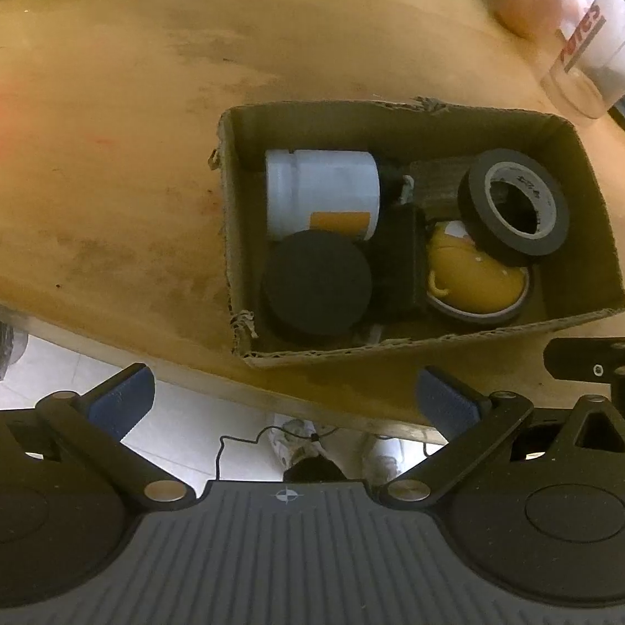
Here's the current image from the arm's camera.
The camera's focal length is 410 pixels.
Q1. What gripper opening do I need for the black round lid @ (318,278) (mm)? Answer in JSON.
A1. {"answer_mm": 57}

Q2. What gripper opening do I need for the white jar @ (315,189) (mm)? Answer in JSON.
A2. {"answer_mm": 61}

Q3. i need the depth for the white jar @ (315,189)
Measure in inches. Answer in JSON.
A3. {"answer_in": 8.4}

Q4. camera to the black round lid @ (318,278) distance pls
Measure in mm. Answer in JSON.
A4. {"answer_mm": 210}

